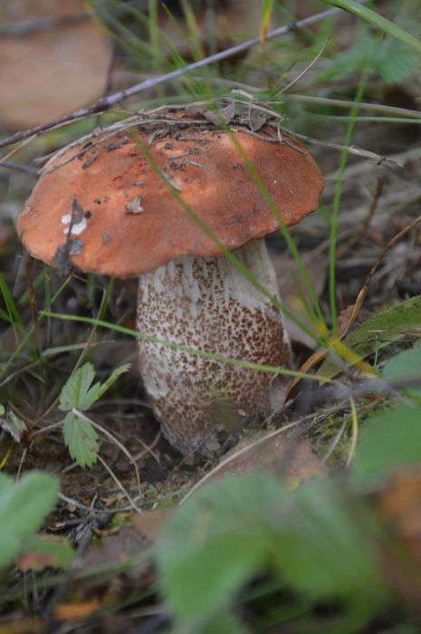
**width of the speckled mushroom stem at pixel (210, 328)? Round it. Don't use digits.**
Five centimetres

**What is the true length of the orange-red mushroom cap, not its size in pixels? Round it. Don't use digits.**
Nine centimetres

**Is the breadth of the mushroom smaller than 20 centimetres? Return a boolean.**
True

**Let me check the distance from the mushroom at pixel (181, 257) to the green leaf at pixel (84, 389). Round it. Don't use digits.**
Five centimetres

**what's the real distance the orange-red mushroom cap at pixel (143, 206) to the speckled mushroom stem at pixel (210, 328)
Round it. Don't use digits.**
Six centimetres

